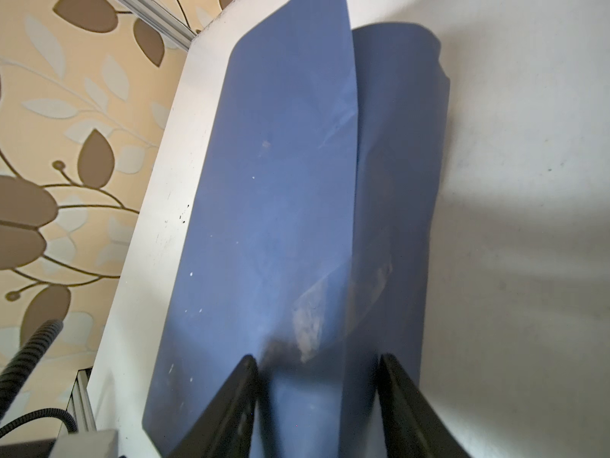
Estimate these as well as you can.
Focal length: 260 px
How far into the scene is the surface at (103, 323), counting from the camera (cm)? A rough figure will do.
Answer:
59 cm
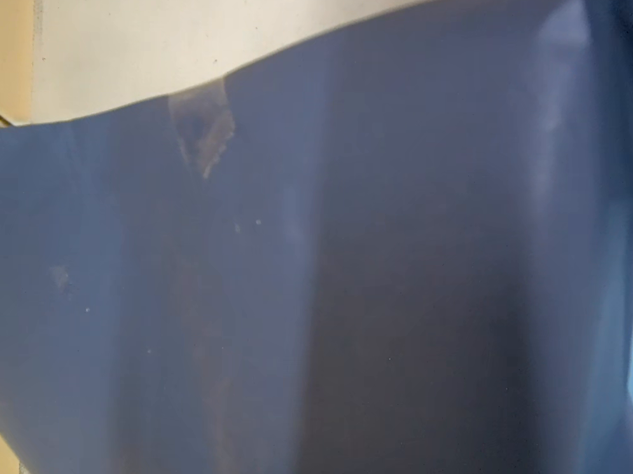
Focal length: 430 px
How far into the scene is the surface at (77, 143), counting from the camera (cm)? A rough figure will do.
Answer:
15 cm
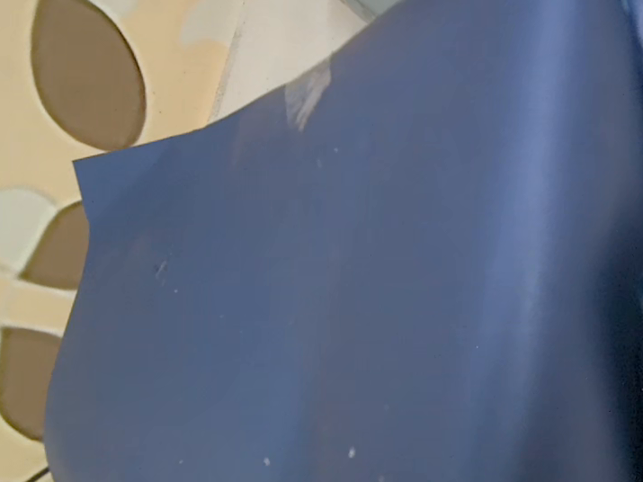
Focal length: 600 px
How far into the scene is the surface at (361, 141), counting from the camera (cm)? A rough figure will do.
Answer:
14 cm
